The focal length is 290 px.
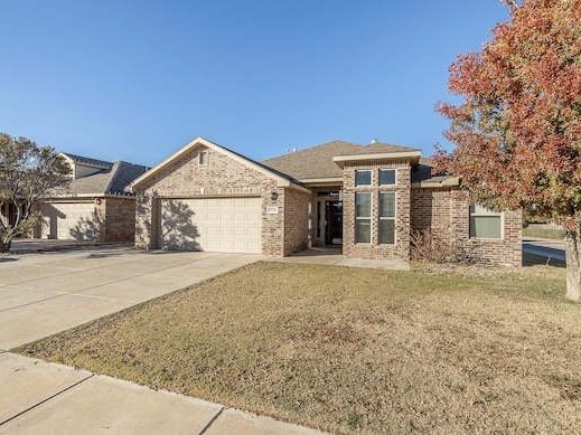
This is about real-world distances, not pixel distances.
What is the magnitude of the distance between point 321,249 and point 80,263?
358 inches

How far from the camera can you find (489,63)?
542 centimetres

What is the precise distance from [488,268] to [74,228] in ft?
69.7

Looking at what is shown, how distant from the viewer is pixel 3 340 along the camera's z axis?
4.29 metres

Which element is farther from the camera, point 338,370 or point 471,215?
point 471,215

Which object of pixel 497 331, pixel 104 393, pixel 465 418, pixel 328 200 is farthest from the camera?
pixel 328 200

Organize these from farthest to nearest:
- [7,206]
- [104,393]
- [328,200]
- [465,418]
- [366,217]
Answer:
[7,206], [328,200], [366,217], [104,393], [465,418]

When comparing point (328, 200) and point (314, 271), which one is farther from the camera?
point (328, 200)

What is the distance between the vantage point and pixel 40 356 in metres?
3.78

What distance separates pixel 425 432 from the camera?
2.20 meters

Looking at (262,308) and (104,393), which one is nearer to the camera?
(104,393)

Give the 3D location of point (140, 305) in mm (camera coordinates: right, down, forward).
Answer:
(-2710, 1626, 5637)

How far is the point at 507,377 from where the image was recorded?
2.88 metres

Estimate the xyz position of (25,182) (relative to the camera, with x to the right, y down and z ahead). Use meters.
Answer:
(-10.56, -1.39, 12.78)

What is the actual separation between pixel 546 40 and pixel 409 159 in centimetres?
547

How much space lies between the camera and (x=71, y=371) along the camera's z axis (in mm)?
3387

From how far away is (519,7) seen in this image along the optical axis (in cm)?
510

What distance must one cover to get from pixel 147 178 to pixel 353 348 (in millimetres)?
13025

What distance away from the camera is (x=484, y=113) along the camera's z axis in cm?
588

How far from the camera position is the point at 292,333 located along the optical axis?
417 centimetres

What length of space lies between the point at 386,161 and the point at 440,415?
913 cm

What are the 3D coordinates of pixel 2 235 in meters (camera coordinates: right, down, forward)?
(-11.69, 0.74, 13.13)

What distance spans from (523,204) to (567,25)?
10.1 feet
